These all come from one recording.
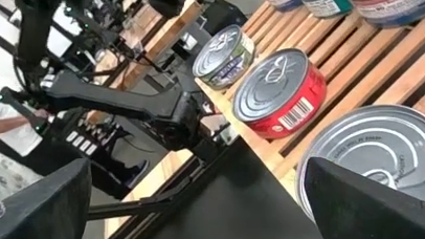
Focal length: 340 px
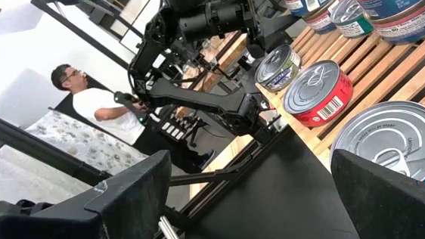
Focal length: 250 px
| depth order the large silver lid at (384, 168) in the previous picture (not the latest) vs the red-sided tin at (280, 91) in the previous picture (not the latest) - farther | The red-sided tin |
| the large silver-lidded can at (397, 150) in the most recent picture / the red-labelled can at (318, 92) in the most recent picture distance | 5.1 inches |
